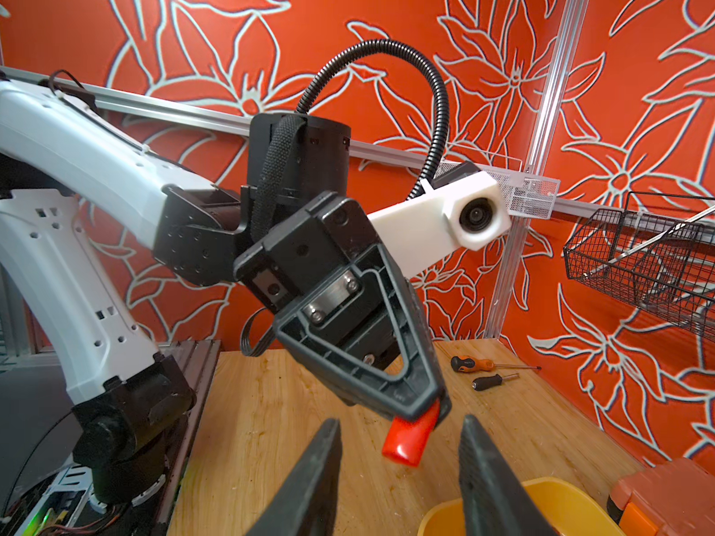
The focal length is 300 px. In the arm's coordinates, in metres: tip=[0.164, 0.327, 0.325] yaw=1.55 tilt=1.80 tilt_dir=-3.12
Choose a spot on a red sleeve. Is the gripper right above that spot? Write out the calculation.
Red sleeve: at (408, 441)
Where the gripper would land: (398, 450)
Error right in the image ≈ 0.004 m
Error up in the image ≈ 0.004 m
Image right, in the arm's axes = (cos(yaw), sin(yaw)) = (cos(1.55), sin(1.55)) = (0.021, 1.000)
Image up, in the arm's axes = (-sin(yaw), cos(yaw)) = (-1.000, 0.021)
Move = error right × image right + error up × image up = 0.004 × (0.021, 1.000) + 0.004 × (-1.000, 0.021) = (-0.004, 0.004) m
Target = tip + move = (0.164, 0.327) + (-0.004, 0.004) = (0.160, 0.331) m
Length of the move = √((-0.004)² + 0.004²) = 0.006 m
Lined up (within 0.02 m)? 0.006 < 0.02, so yes
